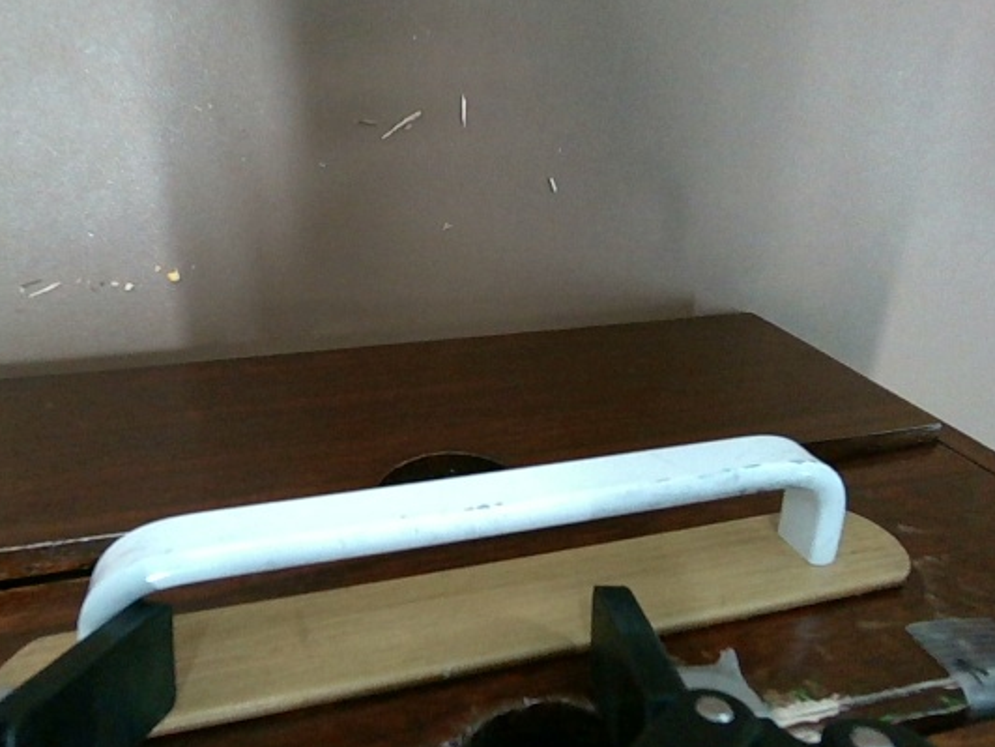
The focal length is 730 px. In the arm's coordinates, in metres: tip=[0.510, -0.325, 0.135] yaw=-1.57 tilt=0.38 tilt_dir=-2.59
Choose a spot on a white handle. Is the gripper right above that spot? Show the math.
White handle: pixel (197, 547)
Spot straight below the gripper: (379, 604)
Gap right in the image: about -0.035 m
Gap up in the image: about 0.031 m
Image right, in the arm's axes = (cos(yaw), sin(yaw)) = (cos(-1.57), sin(-1.57)) = (0.001, -1.000)
Image up, in the arm's axes = (-sin(yaw), cos(yaw)) = (1.000, 0.001)
Move = gap right * image right + gap up * image up = -0.035 * (0.001, -1.000) + 0.031 * (1.000, 0.001) = (0.031, 0.035) m
Goal = tip + move = (0.510, -0.325) + (0.031, 0.035) = (0.541, -0.290) m
Distance to move = sqrt(0.031^2 + 0.035^2) = 0.047 m
Lined up (within 0.02 m)? 0.047 >= 0.02, so no
